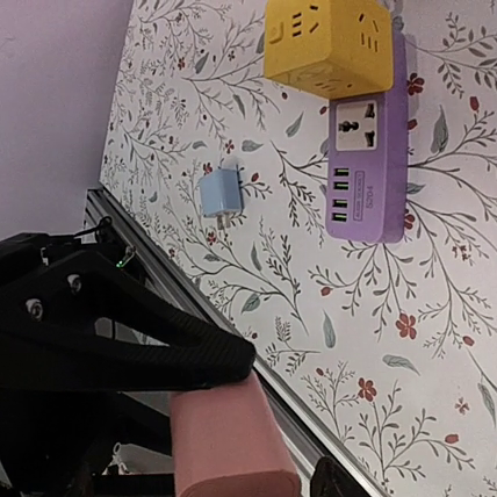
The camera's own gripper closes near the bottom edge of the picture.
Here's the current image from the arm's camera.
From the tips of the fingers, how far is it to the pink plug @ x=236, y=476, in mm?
~25mm

